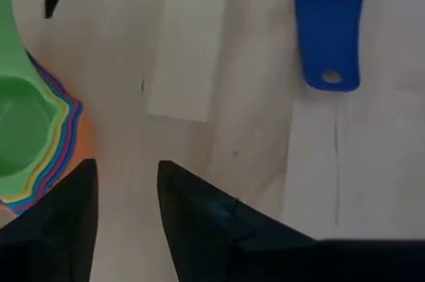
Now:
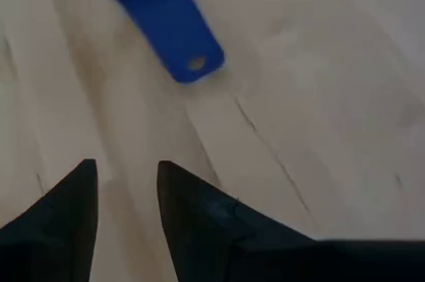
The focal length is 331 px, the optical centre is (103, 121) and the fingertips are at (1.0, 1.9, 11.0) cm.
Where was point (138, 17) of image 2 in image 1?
[300, 7]
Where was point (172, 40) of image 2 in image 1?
[321, 45]
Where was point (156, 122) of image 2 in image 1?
[262, 103]
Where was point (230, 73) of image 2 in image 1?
[347, 98]
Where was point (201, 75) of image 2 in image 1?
[330, 89]
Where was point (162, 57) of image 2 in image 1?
[302, 54]
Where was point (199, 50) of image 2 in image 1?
[339, 68]
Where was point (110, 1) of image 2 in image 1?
out of view
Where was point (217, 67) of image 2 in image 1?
[347, 90]
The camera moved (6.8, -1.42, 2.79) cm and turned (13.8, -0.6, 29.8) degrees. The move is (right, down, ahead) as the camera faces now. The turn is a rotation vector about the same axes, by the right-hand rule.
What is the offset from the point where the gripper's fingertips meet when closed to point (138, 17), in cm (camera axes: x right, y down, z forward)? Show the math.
Match in image 1: (300, 7)
Lens distortion: small
Corrected for the turn = (300, 7) rotated by (-13.8, 0.6, -29.8) degrees = (231, 12)
Disparity in x = 231 - 138 = 93 px
Pixels from centre = 231 - 103 = 128 px
Depth = (focal length * move right - pixels from centre * move ahead) / disparity = (331 * 6.8 - 128 * 2.79) / 93 = (2250.8 - 357.12) / 93 = 1893.68 / 93 = 20.4 cm
Right of the camera = (x - centre x) * depth / focal length = (138 - 103) * 20.4 / 331 = 2.2 cm
Down from the camera = (y - centre y) * depth / focal length = (17 - 121) * 20.4 / 331 = -6.4 cm
From the fingertips = (right, down, depth) - fingertips = (2.2, -6.4, 20.4) - (1.0, 1.9, 11.0) = (1.2, -8.3, 9.4) cm
Between the fingers? no
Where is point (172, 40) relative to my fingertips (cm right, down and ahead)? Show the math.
Match in image 1: (321, 45)
Lens distortion: small
Corrected for the turn = (321, 45) rotated by (-13.8, 0.6, -29.8) degrees = (269, 29)
Disparity in x = 269 - 172 = 97 px
Pixels from centre = 269 - 103 = 166 px
Depth = (focal length * move right - pixels from centre * move ahead) / disparity = (331 * 6.8 - 166 * 2.79) / 97 = (2250.8 - 463.14) / 97 = 1787.66 / 97 = 18.4 cm
Right of the camera = (x - centre x) * depth / focal length = (172 - 103) * 18.4 / 331 = 3.8 cm
Down from the camera = (y - centre y) * depth / focal length = (40 - 121) * 18.4 / 331 = -4.5 cm
From the fingertips = (right, down, depth) - fingertips = (3.8, -4.5, 18.4) - (1.0, 1.9, 11.0) = (2.8, -6.4, 7.4) cm
Between the fingers? no
